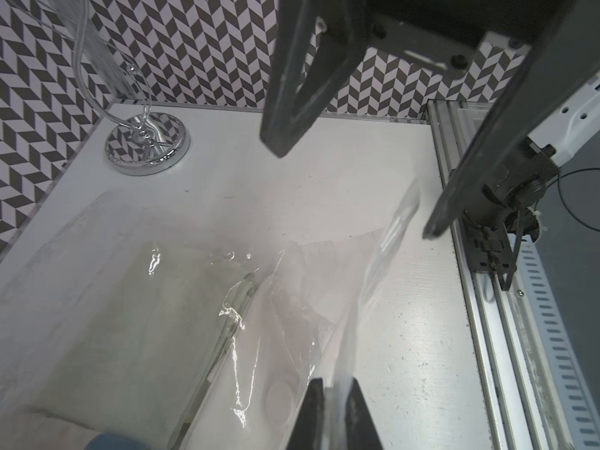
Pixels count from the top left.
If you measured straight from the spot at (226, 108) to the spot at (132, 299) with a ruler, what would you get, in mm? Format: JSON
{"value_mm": 415}
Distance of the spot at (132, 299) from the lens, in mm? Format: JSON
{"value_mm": 354}
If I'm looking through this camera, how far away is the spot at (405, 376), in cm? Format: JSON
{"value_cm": 29.9}
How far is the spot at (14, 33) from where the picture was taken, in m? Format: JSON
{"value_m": 0.432}
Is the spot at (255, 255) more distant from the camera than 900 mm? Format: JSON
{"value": false}
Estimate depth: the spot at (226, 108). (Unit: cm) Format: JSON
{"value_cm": 58.1}
